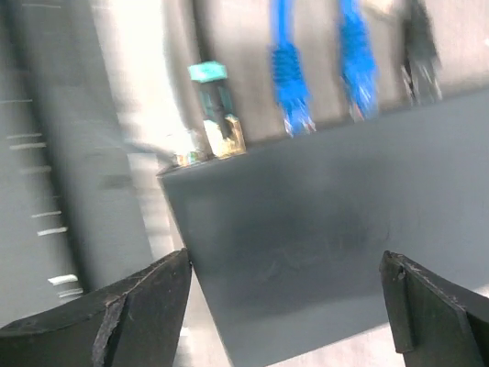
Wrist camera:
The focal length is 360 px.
**If the photo were rotated 180 degrees, which side of the blue plug located at (292, 86) would the flat dark-grey switch located at (367, 183) be on, right or left?**
left

**Which of the flat dark-grey switch located at (367, 183) or the blue plug located at (292, 86) would a right-to-left scan of the image pass over first?**
the flat dark-grey switch

**Sweeping your gaze up the frame from its lower edge, which would you notice first, the blue plug located at (292, 86) or the flat dark-grey switch located at (367, 183)?**
the flat dark-grey switch

